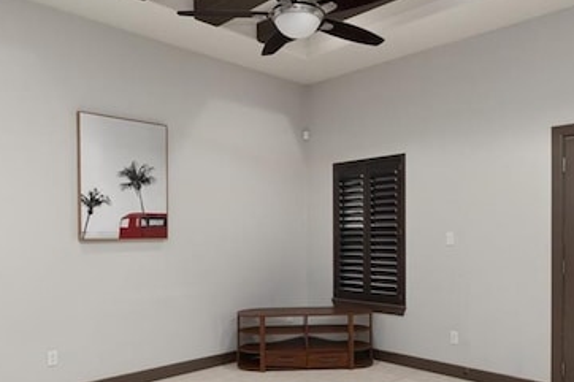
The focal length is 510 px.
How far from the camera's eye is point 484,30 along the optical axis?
14.9 feet

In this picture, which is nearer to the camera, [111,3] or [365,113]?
[111,3]

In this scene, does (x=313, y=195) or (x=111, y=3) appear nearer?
(x=111, y=3)

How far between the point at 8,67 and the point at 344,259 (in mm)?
3608

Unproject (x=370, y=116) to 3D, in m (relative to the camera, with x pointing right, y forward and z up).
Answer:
(0.89, 5.51, 0.78)

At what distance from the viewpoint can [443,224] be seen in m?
4.78

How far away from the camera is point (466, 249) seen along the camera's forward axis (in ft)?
15.0

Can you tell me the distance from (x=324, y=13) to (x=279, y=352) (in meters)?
3.25

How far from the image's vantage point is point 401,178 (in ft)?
16.9

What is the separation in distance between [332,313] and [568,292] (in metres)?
2.17

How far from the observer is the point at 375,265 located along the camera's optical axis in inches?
211

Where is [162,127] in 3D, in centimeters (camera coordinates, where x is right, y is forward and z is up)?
(-113, 480, 56)

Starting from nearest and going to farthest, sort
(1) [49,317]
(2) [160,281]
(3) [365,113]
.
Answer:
(1) [49,317] → (2) [160,281] → (3) [365,113]

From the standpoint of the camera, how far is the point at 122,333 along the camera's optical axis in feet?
14.4

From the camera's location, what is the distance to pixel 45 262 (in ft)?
13.1

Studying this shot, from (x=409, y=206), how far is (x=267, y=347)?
2.03m

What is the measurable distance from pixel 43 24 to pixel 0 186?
131cm

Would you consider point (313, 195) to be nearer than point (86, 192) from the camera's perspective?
No

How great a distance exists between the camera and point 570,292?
3886 millimetres

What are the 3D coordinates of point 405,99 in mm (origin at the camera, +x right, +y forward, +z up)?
(1190, 5191, 907)

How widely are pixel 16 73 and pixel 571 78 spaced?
4.25 m

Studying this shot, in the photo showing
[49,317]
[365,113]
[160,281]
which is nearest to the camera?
[49,317]

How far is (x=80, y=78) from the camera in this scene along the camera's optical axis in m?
4.33
